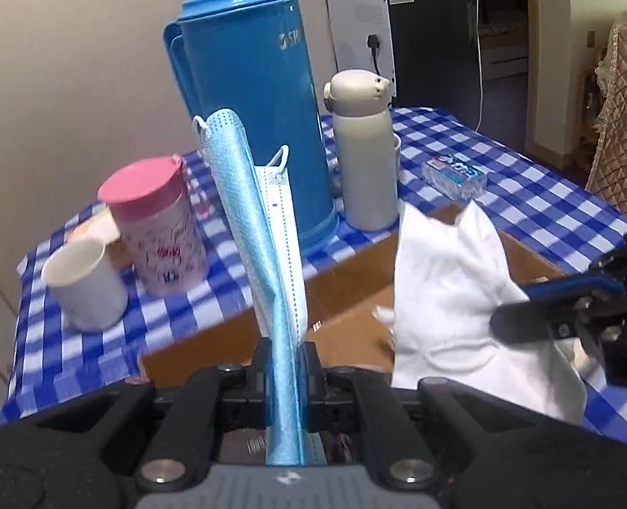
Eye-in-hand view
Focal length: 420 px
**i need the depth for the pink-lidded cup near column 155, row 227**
41.3 centimetres.

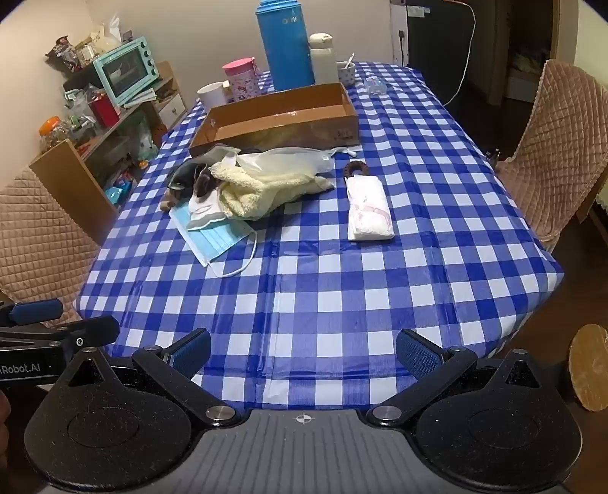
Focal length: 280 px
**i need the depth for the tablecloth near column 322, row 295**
33.9 centimetres.

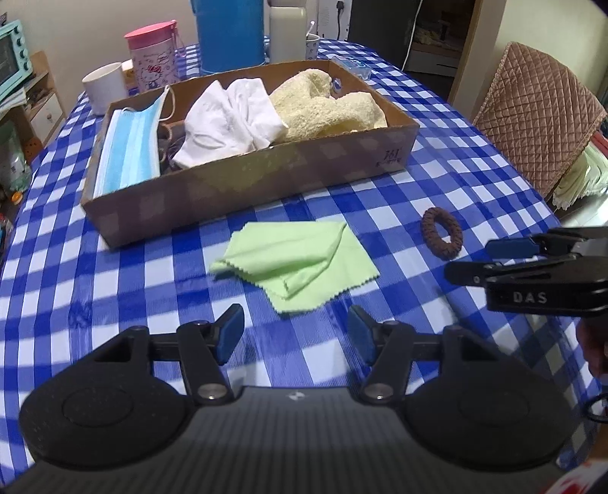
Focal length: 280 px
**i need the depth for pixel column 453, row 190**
30.3 centimetres.

